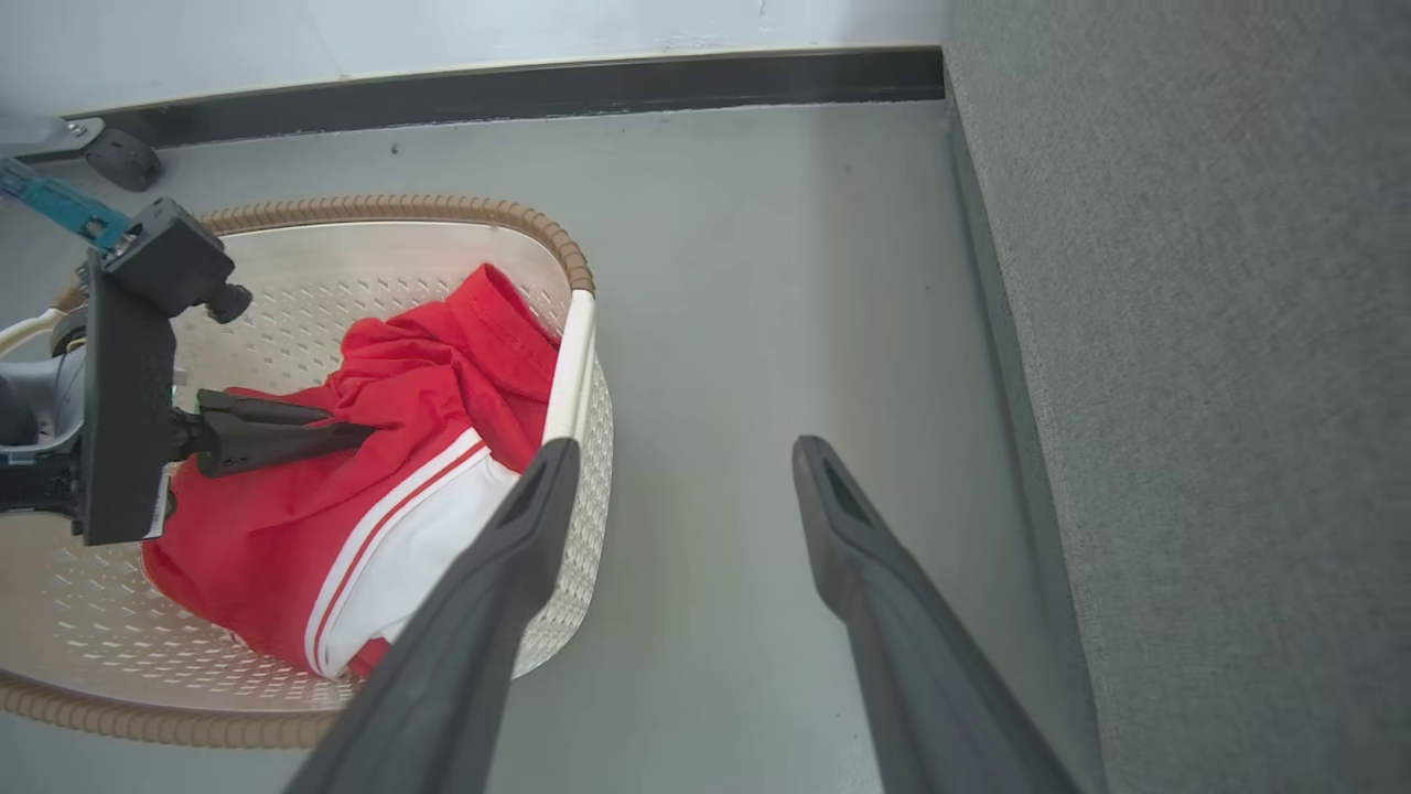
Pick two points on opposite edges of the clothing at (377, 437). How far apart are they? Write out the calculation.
Actual size ≈ 23.2 cm
Opposite edges: (229, 631), (504, 273)
Size in pixels = sqrt((504 - 229)^2 + (631 - 273)^2) = 451 px
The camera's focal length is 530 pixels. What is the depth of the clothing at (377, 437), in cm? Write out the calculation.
Distance from the camera = focal length * actual size / size in pixels = 530 * 23.2 / 451 = 27.3 cm
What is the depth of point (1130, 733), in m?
0.156
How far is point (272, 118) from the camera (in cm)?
51.5
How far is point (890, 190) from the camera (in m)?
0.421
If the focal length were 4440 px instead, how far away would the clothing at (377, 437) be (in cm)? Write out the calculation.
Distance from the camera = focal length * actual size / size in pixels = 4440 * 23.2 / 451 = 228.4 cm
